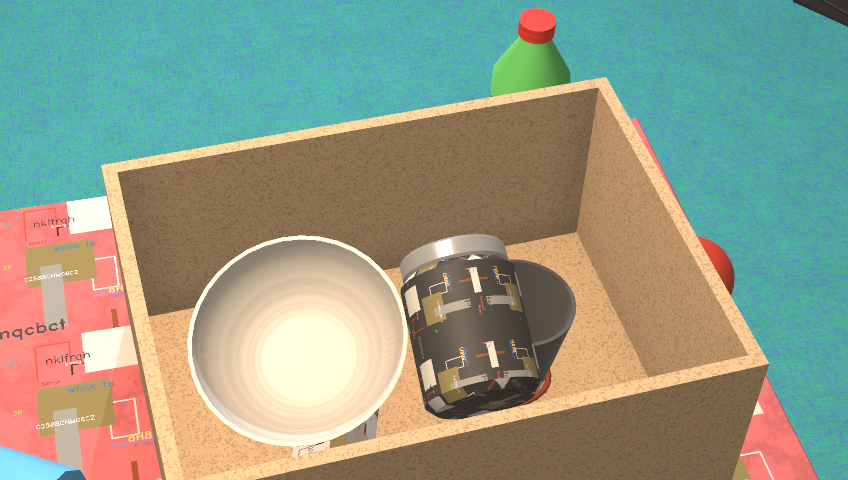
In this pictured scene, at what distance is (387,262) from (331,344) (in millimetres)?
185

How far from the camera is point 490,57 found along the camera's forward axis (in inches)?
101.15

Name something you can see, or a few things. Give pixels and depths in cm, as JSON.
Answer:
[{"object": "bowl", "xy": [297, 341], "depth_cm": 107.4}]

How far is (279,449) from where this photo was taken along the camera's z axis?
1122mm

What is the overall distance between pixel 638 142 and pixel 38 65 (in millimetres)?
1636

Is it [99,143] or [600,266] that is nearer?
[600,266]

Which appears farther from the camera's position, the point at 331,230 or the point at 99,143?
the point at 99,143

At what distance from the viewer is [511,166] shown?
120.2 centimetres

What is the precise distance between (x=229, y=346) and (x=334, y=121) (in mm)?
1407

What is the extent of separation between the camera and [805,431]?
2.04 metres

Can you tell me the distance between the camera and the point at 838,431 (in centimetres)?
204.3

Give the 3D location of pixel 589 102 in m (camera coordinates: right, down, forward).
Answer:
(0.132, -0.110, 1.174)

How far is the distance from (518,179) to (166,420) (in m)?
0.41

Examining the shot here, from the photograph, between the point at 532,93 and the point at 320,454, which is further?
the point at 532,93

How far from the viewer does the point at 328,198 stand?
116.8cm

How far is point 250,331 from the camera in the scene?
107.6 cm

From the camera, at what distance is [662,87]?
8.296 ft

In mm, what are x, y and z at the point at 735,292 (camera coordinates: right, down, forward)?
(468, 79, 2213)
